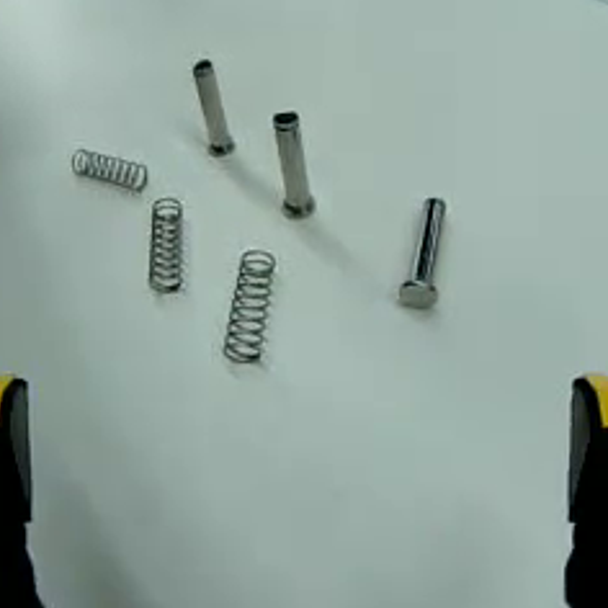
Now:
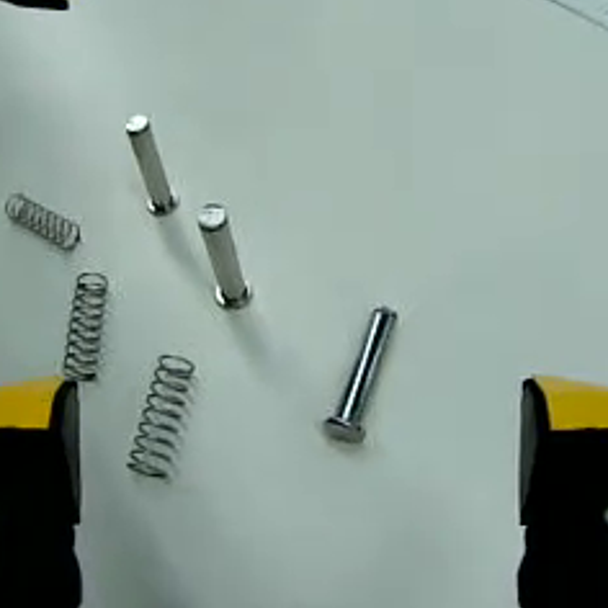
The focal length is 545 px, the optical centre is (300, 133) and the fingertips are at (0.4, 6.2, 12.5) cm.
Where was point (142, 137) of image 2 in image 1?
[205, 72]
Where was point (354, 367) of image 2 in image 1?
[417, 244]
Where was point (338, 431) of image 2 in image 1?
[413, 294]
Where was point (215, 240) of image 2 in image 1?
[287, 142]
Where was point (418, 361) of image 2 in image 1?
[468, 241]
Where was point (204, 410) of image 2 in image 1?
[285, 300]
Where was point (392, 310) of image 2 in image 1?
[440, 199]
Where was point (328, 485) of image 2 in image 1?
[408, 345]
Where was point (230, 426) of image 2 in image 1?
[310, 310]
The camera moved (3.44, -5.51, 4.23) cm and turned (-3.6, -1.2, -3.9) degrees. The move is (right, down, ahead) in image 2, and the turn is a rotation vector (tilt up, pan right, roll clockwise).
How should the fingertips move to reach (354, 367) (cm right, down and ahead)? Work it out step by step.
Same point in image 1: (417, 244)
Lens distortion: too large to triangulate
Depth ≈ 20.9 cm
Right of the camera ≈ 2.2 cm
Down from the camera ≈ 9.6 cm
From the fingertips = (right, down, depth) − fingertips = (2.2, 9.6, 20.9) − (0.4, 6.2, 12.5) = (1.8, 3.4, 8.4) cm
Between the fingers? no
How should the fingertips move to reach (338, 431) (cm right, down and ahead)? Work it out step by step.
Same point in image 1: (413, 294)
Lens distortion: too large to triangulate
Depth ≈ 18.7 cm
Right of the camera ≈ 1.5 cm
Down from the camera ≈ 11.5 cm
From the fingertips = (right, down, depth) − fingertips = (1.5, 11.5, 18.7) − (0.4, 6.2, 12.5) = (1.1, 5.3, 6.2) cm
Between the fingers? no
